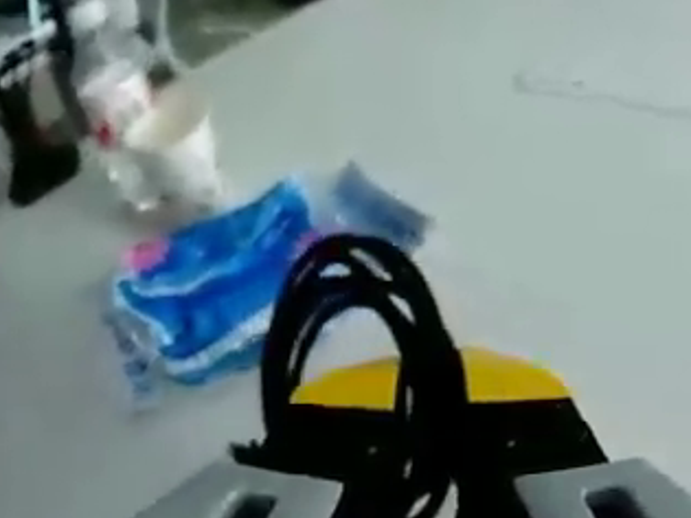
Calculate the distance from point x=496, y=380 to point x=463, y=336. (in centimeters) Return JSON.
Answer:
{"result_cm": 14.6}
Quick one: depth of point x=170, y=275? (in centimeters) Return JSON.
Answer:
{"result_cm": 25.8}
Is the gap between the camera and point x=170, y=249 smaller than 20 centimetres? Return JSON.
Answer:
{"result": false}
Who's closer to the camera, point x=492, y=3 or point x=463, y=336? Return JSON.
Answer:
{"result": "point x=463, y=336"}
